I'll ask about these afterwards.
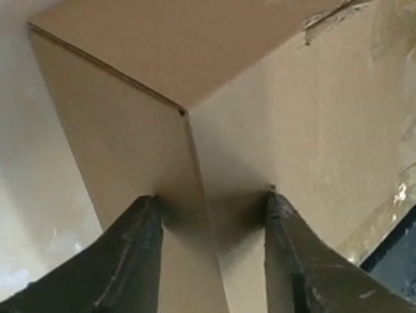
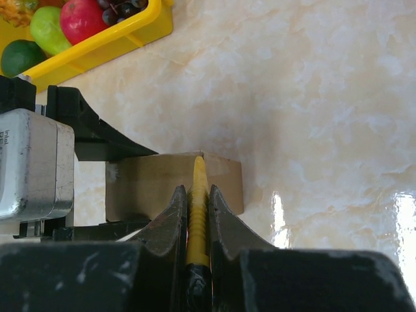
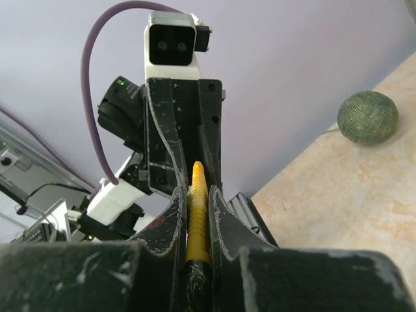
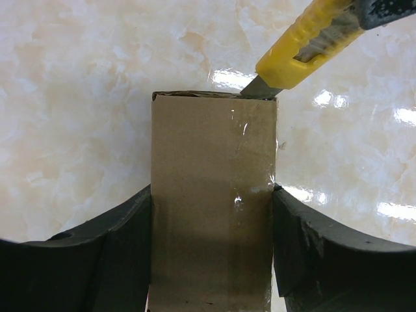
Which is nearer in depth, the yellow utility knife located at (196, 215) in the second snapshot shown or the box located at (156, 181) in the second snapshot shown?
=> The yellow utility knife
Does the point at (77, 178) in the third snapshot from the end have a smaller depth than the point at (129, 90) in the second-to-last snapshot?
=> No
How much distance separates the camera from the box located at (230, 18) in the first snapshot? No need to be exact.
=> Approx. 131 mm
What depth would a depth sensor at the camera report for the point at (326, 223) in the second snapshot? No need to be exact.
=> Approx. 258 mm
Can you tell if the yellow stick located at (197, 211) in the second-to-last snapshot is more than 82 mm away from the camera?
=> Yes
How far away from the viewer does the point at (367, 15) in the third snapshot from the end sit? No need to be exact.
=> Approx. 260 mm
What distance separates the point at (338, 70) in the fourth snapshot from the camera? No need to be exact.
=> Approx. 228 mm
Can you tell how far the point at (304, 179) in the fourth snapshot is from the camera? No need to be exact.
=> Approx. 228 mm
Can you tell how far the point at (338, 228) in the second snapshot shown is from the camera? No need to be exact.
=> Approx. 254 mm
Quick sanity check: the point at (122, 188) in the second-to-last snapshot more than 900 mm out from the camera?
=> No
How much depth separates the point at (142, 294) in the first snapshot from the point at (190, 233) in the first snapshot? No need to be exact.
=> Approx. 44 mm
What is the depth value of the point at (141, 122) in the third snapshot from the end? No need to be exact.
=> Approx. 374 mm
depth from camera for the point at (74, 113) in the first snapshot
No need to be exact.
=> Approx. 152 mm
